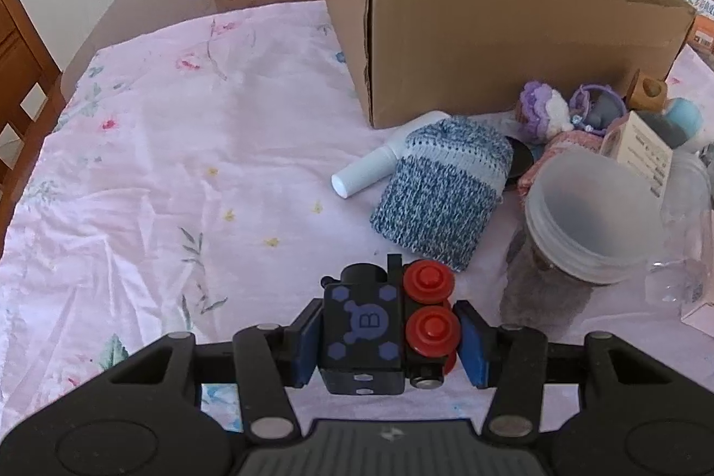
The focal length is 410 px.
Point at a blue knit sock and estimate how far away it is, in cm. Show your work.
Pixel: (440, 194)
Edge pixels: (415, 253), (475, 121)
Size in pixels = √((475 − 415)² + (253 − 121)²) = 145 px
Physical size ≈ 7.5 cm
Distance = focal length × physical size ÷ size in pixels = 410 × 7.5 ÷ 145 = 21.2 cm
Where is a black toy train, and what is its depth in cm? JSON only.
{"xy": [385, 331], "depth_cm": 12.4}
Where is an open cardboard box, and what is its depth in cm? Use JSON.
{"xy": [483, 25], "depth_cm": 22.7}
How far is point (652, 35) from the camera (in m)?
0.256
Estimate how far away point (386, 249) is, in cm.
22.3
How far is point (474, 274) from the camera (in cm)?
21.4
